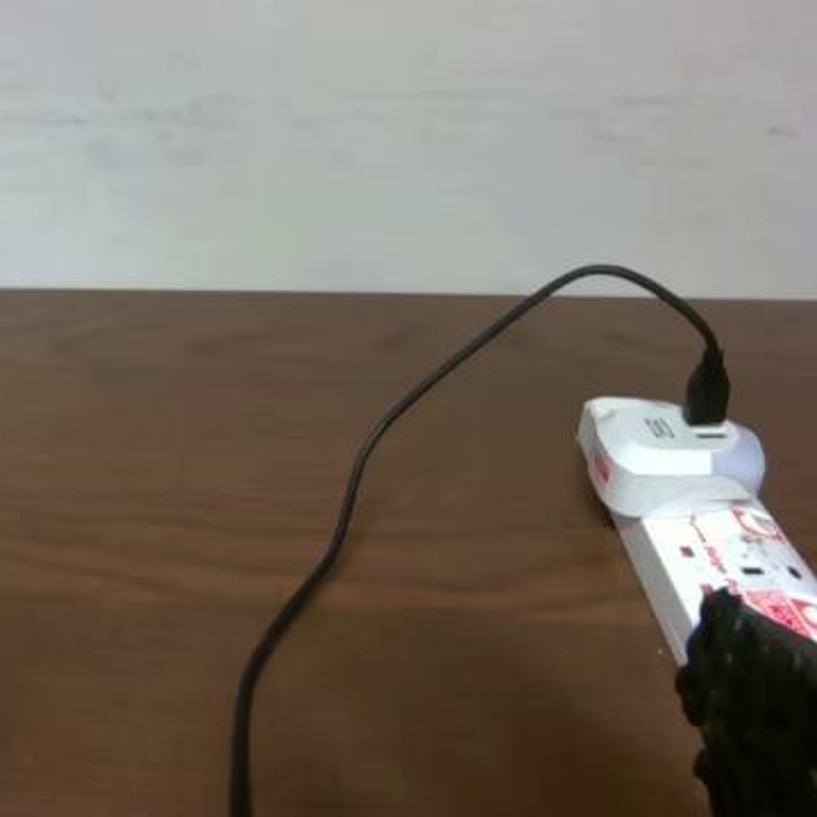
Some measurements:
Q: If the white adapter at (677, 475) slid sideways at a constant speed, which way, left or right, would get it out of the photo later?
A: left
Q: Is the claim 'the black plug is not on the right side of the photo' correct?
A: no
